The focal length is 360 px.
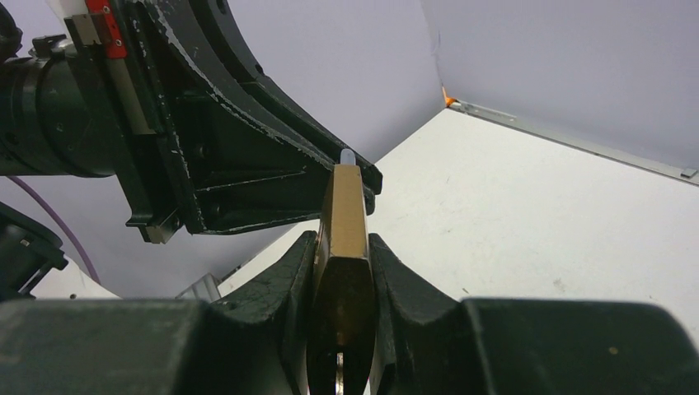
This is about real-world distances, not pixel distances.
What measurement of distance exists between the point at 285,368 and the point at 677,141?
2.370ft

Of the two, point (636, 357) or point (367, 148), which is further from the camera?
point (367, 148)

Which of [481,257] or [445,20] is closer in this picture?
[481,257]

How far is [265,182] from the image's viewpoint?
0.162 metres

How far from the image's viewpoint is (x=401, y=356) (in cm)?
6.1

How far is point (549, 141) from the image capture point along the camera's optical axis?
705mm

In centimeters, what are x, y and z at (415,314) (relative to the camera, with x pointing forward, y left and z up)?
(6.7, -1.3, -2.2)

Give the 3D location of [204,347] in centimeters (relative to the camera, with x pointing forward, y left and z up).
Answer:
(3.8, 1.5, -1.6)

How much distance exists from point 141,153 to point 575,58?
27.26 inches

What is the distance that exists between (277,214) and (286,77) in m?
0.605

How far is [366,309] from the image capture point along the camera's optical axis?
94 mm

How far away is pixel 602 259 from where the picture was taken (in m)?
0.507

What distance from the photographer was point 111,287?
0.710 meters

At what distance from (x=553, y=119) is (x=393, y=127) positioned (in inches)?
14.16

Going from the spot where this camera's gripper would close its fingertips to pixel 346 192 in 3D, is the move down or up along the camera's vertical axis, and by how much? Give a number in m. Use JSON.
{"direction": "up", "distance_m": 0.019}

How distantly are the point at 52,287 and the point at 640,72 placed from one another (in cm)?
83.5

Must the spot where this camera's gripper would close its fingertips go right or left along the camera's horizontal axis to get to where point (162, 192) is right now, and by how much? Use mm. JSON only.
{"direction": "left", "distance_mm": 75}

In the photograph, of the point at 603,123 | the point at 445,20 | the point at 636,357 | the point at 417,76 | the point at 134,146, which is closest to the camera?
the point at 636,357

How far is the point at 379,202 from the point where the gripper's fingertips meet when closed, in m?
0.629

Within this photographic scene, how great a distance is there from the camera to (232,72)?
0.511 ft

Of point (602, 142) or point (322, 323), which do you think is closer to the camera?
point (322, 323)

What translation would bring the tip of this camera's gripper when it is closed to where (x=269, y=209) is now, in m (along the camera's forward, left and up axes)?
(0.021, 0.034, 0.012)

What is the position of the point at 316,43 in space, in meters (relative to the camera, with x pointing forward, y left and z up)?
(0.717, 0.062, 0.310)

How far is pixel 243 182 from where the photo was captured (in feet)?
0.519

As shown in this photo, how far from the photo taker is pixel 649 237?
1.650 feet

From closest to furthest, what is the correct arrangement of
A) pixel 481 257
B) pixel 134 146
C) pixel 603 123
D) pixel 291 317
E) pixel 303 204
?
pixel 291 317, pixel 134 146, pixel 303 204, pixel 481 257, pixel 603 123

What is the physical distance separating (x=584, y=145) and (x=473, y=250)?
309 mm
